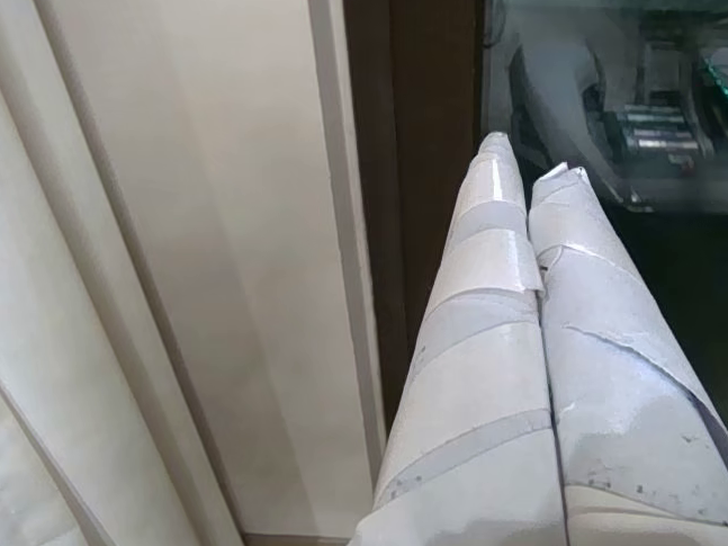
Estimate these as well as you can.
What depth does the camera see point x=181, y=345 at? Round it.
Approximately 28 inches.
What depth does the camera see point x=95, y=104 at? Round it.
Approximately 21 inches.
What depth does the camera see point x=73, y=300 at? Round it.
Approximately 21 inches.
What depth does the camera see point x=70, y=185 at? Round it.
Approximately 20 inches.
